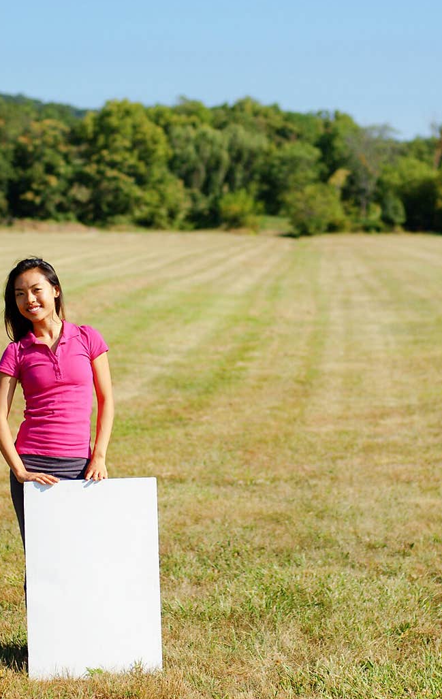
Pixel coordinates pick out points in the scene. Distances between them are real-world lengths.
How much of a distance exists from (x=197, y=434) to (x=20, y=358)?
196 inches

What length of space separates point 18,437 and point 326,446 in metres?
4.85

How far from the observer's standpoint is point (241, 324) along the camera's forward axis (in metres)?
17.4

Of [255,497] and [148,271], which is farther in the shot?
[148,271]

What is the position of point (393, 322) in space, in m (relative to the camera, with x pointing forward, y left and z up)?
(17.88, -3.59, 0.57)

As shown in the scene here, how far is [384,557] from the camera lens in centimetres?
546

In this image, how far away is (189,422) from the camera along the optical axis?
9166 mm

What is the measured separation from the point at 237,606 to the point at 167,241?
47.5 metres

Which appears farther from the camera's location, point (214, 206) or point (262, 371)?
point (214, 206)

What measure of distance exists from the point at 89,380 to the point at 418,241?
55.9 m

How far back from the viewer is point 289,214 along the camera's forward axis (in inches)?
2569

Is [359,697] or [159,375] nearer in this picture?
[359,697]

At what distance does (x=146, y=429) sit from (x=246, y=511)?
2.71 metres

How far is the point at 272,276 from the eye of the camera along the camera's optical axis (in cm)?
2887

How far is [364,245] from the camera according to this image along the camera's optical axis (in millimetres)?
51554

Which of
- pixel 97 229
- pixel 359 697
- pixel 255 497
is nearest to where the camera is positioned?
pixel 359 697

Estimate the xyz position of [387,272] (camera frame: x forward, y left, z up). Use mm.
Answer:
(31018, -6050, 2794)

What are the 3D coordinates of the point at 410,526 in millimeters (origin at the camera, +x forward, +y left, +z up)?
(6054, -1325, -1238)

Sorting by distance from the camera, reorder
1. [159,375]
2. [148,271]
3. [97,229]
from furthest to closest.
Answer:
[97,229] > [148,271] > [159,375]

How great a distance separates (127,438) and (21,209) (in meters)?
68.5

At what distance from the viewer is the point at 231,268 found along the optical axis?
31367 millimetres

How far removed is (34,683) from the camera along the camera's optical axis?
368 cm

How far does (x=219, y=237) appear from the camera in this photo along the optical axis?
57513 millimetres
